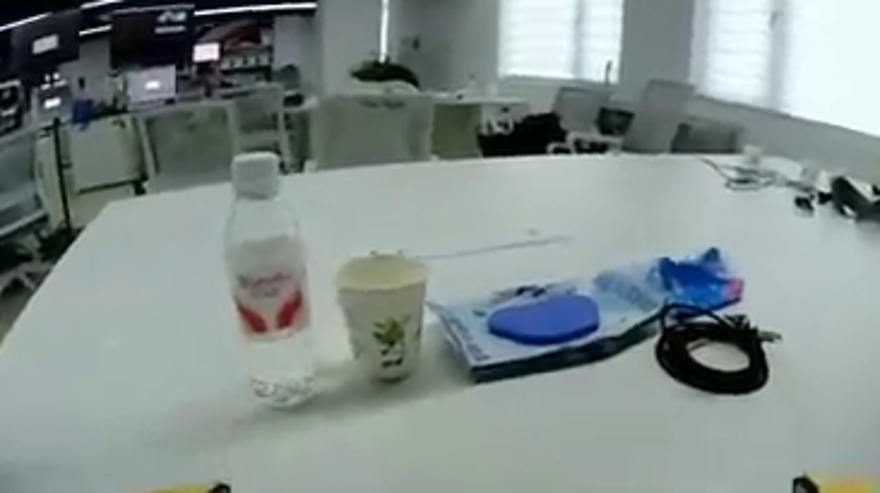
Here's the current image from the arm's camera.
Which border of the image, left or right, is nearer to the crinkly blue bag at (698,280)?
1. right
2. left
1.
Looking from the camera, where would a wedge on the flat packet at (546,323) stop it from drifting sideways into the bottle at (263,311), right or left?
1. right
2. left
2.
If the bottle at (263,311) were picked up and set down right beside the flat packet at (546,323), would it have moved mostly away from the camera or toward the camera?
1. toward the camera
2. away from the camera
2.
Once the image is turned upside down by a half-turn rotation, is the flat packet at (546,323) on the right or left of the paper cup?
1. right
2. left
2.
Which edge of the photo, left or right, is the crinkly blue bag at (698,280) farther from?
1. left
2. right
1.
